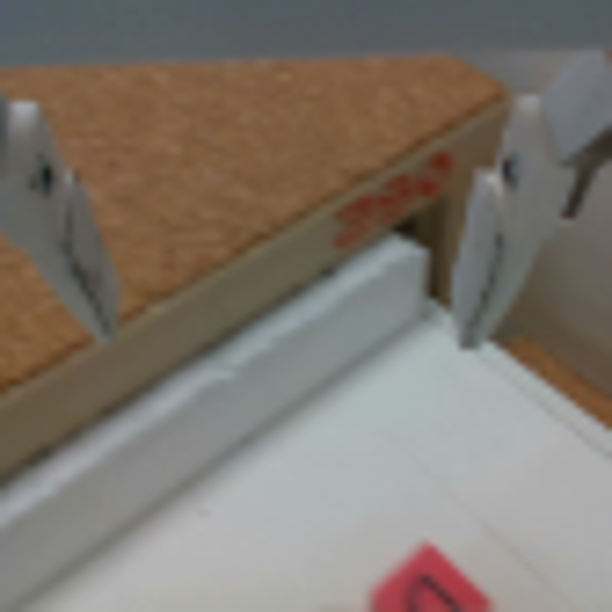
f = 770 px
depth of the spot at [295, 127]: 37 centimetres
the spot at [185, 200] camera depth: 34 centimetres
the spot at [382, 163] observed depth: 35 centimetres
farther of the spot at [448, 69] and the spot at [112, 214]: the spot at [448, 69]
